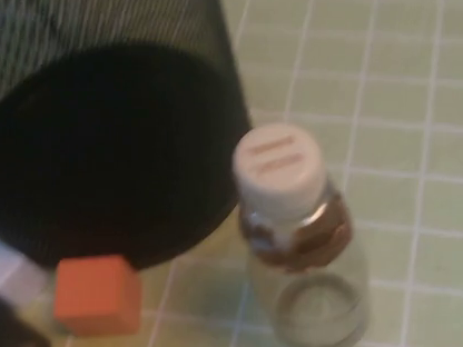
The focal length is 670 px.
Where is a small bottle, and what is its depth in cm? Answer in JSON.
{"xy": [308, 261], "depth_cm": 28.0}
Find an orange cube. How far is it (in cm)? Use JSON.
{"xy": [98, 289], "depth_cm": 38.0}
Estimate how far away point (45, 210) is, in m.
0.384
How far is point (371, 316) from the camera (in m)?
0.390
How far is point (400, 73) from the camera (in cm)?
47.5
